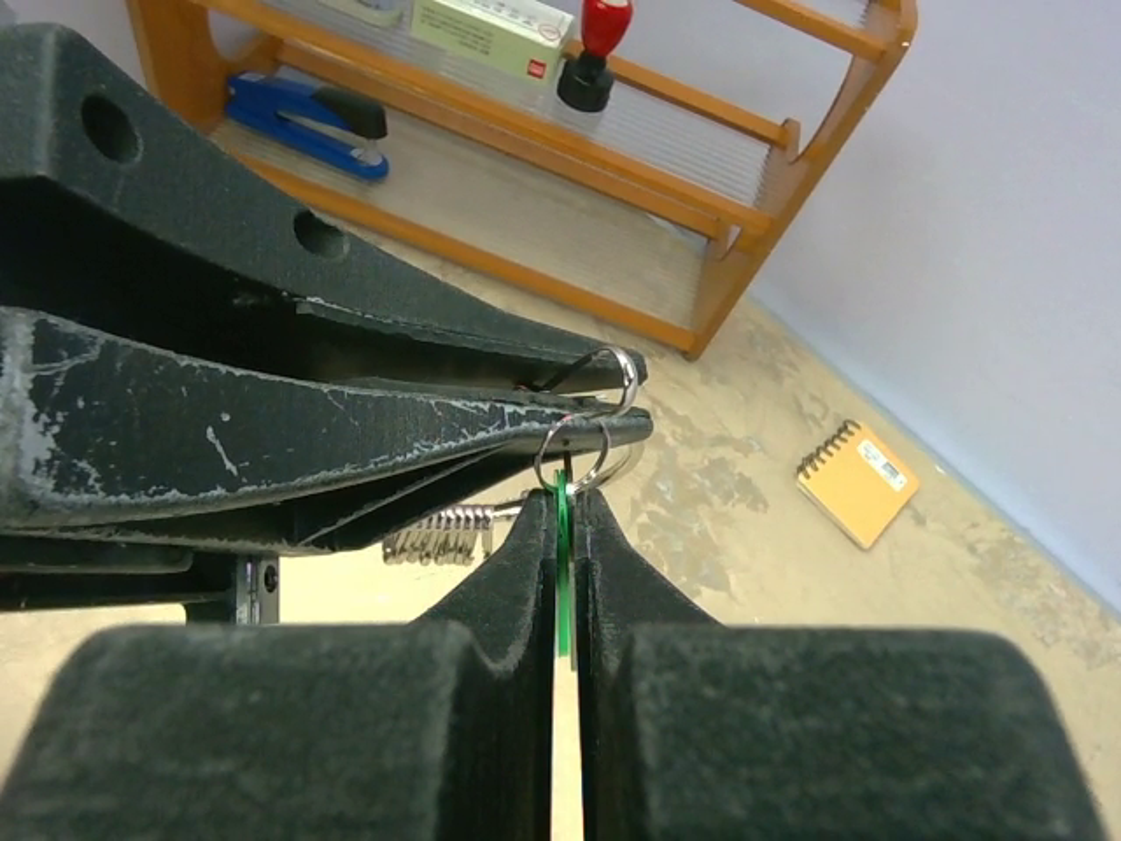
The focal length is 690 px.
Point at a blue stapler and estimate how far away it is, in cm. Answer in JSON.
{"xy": [307, 116], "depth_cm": 60.7}
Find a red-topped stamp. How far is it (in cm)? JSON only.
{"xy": [601, 37], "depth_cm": 48.5}
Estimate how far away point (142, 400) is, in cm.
7.9
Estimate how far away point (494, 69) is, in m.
0.52
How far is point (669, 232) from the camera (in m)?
0.72
